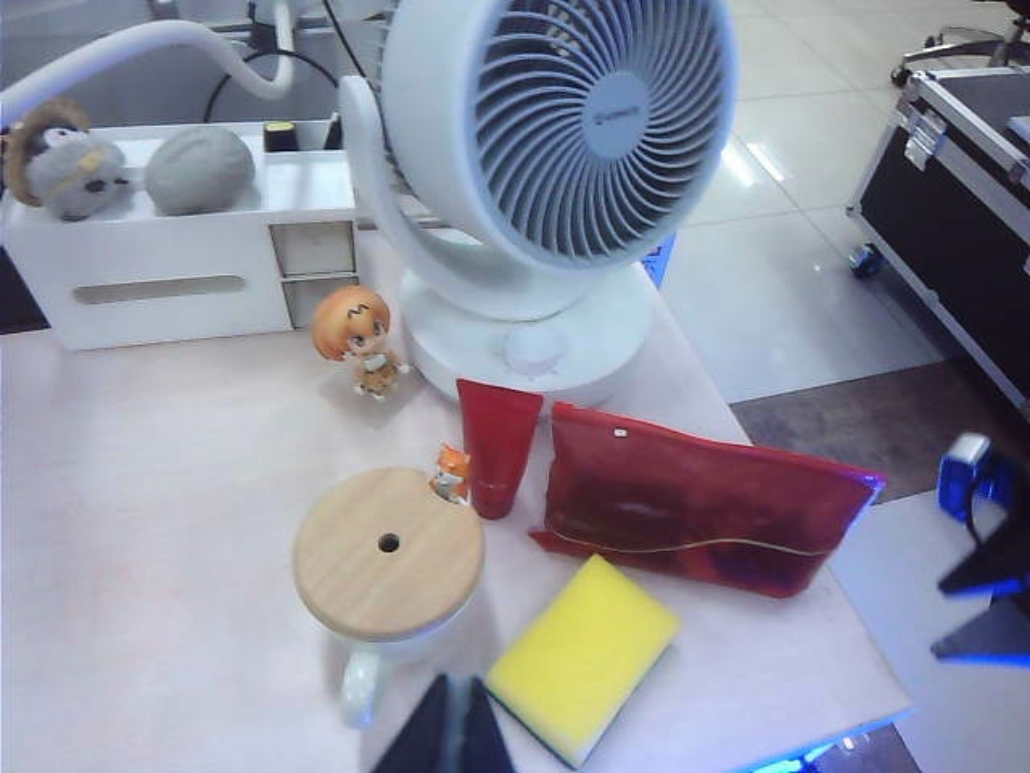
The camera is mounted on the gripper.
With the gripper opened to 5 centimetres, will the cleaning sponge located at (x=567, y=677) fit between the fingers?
No
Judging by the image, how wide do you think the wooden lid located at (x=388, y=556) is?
10.1 centimetres
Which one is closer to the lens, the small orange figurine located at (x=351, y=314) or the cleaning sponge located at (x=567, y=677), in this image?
The cleaning sponge
